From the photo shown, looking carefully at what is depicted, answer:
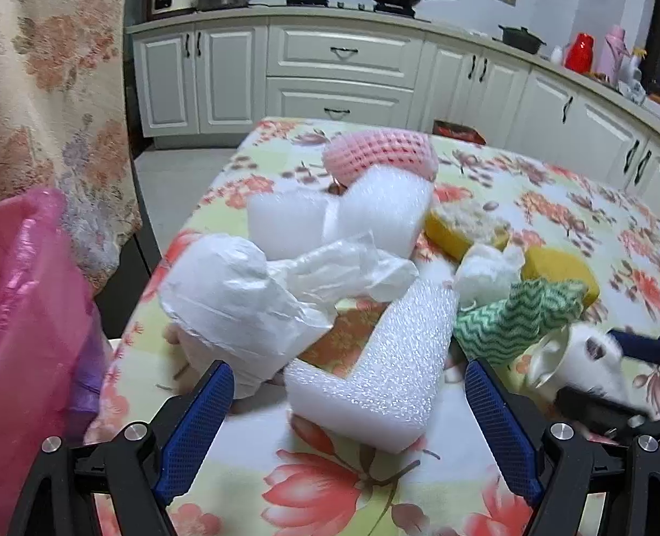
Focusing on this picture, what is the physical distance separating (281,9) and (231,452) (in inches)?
64.67

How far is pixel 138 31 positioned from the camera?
1.163 meters

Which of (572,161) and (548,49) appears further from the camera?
(548,49)

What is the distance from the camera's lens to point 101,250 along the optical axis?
1.364ft

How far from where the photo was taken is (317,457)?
0.488 ft

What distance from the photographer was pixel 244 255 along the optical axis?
0.497ft

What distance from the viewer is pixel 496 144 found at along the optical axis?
62.20 inches

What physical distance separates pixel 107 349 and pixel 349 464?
0.180 m

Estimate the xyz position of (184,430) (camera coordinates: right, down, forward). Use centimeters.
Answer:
(-4.0, 4.3, 7.6)

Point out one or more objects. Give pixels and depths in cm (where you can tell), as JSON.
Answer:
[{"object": "pink foam net", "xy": [380, 156]}, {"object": "green-white cloth", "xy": [514, 321], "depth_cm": 14.9}, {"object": "crumpled white plastic bag", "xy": [242, 299], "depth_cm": 14.7}, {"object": "flowered curtain", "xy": [16, 73]}]

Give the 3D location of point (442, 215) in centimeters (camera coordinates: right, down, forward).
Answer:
(9.1, -4.3, 25.6)

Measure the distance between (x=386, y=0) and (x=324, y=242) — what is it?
177.2 centimetres

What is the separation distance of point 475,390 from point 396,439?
4.4 cm

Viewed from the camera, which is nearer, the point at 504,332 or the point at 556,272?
the point at 504,332

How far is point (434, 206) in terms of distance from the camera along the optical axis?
26.9 cm

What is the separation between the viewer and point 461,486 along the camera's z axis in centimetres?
13.6

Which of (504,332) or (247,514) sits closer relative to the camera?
(247,514)

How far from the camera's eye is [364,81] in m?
1.423
